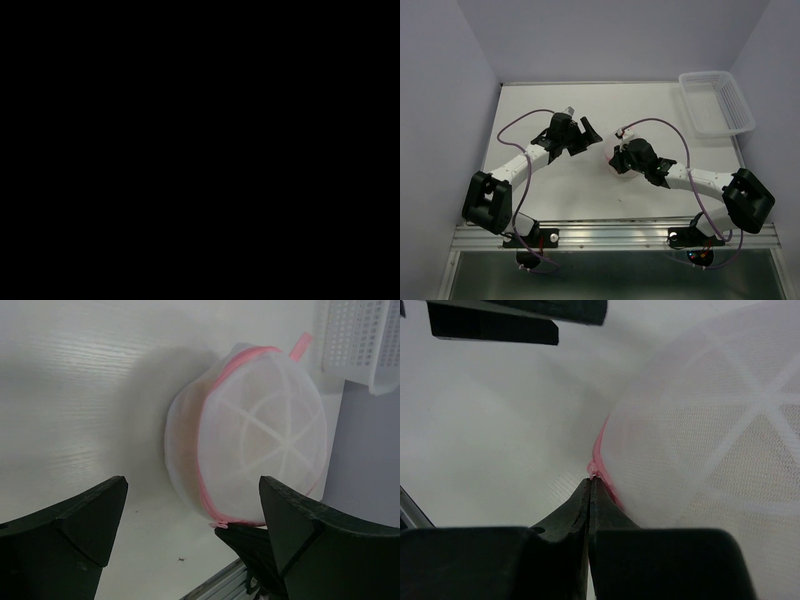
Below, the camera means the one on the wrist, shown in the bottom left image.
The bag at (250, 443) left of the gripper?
no
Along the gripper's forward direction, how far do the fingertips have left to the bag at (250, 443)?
Estimated 59mm.
